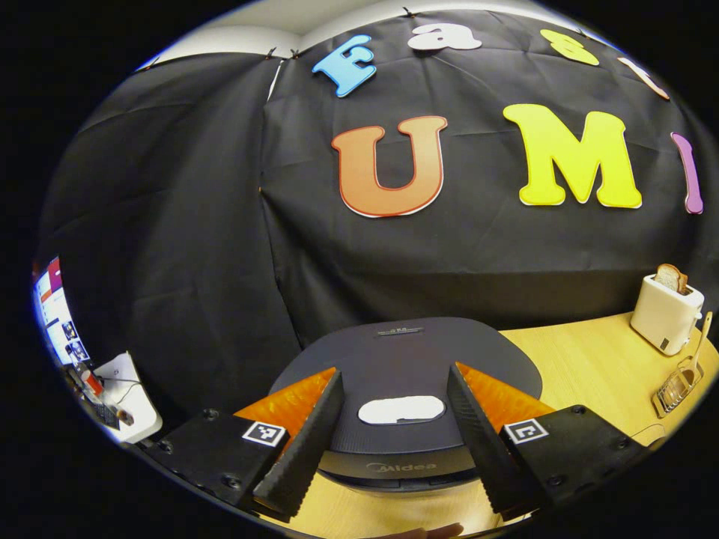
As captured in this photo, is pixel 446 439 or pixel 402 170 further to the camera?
pixel 402 170

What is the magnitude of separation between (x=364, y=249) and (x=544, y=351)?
50.9cm

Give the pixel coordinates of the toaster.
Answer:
[663,303]

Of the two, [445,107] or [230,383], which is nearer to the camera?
[445,107]

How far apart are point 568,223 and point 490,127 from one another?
300 mm

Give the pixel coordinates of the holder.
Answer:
(678,385)

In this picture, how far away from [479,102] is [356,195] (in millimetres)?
412

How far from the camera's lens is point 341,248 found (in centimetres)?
61.7

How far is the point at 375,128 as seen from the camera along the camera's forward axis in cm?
52.0

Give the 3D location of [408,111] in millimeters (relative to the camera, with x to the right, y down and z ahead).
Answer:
(102, -458, 469)

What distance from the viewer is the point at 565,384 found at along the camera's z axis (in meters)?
0.253

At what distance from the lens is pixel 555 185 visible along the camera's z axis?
0.344 metres

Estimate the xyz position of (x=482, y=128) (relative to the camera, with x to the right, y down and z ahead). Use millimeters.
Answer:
(257, -366, 391)

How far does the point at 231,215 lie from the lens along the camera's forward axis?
63.7 cm

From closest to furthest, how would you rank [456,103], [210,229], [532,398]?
[532,398]
[456,103]
[210,229]

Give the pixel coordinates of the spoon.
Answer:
[702, 338]

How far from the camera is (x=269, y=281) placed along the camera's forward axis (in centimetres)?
71.8

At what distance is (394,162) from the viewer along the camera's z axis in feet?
1.696

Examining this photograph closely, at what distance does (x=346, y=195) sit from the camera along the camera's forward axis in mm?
585

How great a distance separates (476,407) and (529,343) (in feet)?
1.595
